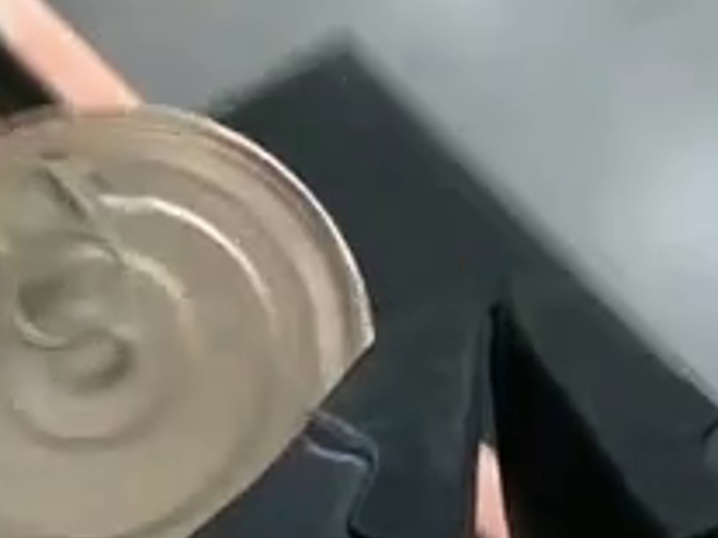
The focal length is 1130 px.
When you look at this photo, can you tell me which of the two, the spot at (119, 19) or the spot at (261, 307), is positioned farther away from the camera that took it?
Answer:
The spot at (119, 19)
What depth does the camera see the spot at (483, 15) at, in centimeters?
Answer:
Approx. 123.2cm
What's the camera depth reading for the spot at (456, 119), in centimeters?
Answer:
Approx. 118.6cm
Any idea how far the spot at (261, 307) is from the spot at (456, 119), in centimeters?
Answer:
Approx. 102.4cm
